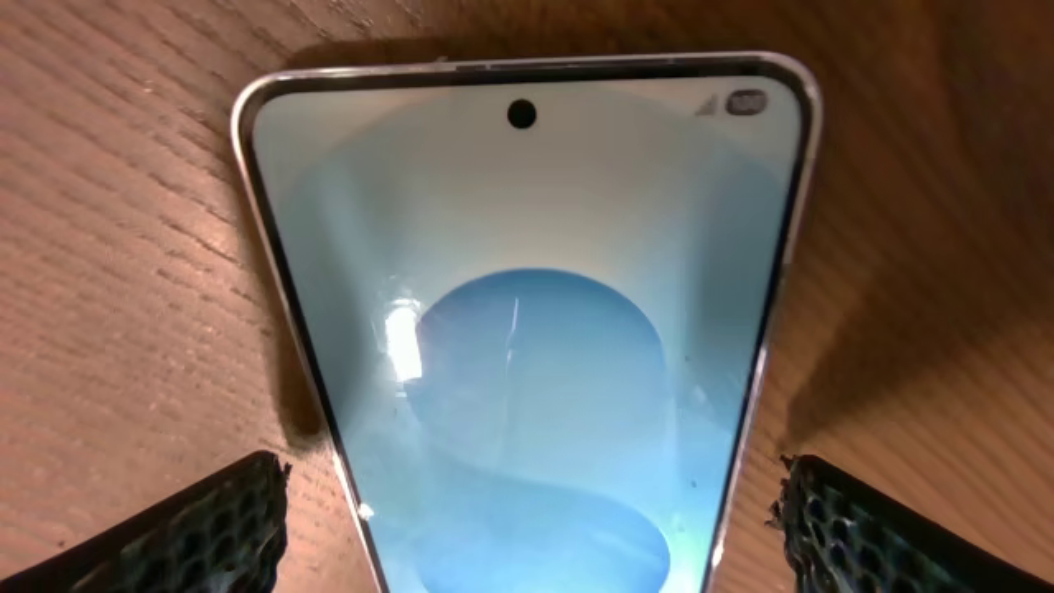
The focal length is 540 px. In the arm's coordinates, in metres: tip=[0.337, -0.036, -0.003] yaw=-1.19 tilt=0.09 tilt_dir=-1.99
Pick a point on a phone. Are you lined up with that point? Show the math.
Phone: at (529, 213)
Going straight down, the gripper lands at: (525, 472)
Error right in the image ≈ 0.000 m
Error up in the image ≈ 0.049 m
Image right, in the arm's axes = (cos(yaw), sin(yaw)) = (cos(-1.19), sin(-1.19)) = (0.372, -0.928)
Image up, in the arm's axes = (-sin(yaw), cos(yaw)) = (0.928, 0.372)
Move = error right · image right + error up · image up = 0.000 · (0.372, -0.928) + 0.049 · (0.928, 0.372) = (0.045, 0.018) m
Target = tip + move = (0.337, -0.036) + (0.045, 0.018) = (0.382, -0.018) m
Length of the move = √(0.045² + 0.018²) = 0.048 m
Lined up (within 0.02 m)? 0.048 ≥ 0.02, so no
